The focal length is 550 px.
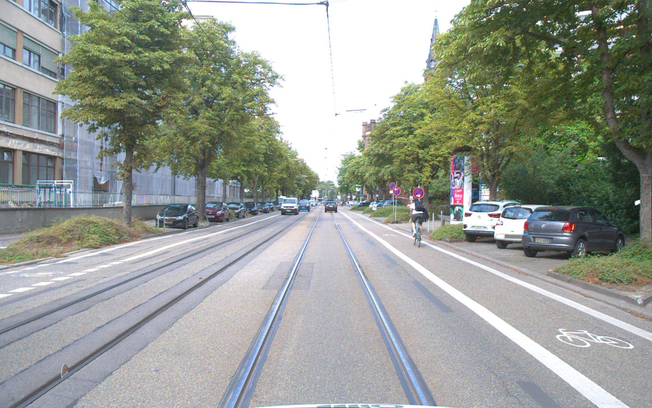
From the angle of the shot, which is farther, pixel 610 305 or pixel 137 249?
pixel 137 249

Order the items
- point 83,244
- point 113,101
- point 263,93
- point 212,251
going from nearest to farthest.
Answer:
1. point 212,251
2. point 83,244
3. point 113,101
4. point 263,93

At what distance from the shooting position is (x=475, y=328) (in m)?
6.64

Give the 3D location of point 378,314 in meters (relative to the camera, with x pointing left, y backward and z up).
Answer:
(-0.64, -7.40, -1.46)

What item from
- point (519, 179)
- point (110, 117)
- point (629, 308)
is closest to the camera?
point (629, 308)

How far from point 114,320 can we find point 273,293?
109 inches

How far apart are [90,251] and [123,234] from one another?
385cm

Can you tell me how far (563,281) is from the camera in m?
11.0

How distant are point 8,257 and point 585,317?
46.0ft

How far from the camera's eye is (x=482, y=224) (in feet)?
70.1

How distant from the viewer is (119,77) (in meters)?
21.6

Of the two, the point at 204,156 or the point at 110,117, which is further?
the point at 204,156

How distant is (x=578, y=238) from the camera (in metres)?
15.0

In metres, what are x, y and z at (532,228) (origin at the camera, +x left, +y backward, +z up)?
(-5.77, -15.68, -0.77)

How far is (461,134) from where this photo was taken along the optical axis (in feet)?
81.0

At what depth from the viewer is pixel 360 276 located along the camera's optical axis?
1131cm

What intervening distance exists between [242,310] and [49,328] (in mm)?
2377

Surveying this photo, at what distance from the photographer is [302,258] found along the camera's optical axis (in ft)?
48.7

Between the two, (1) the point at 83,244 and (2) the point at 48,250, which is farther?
(1) the point at 83,244

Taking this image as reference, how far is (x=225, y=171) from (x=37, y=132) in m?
14.6

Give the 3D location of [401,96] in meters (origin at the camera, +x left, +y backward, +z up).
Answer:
(-5.74, -45.11, 8.19)

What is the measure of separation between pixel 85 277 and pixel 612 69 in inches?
521

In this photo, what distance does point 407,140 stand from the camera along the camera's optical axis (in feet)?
140
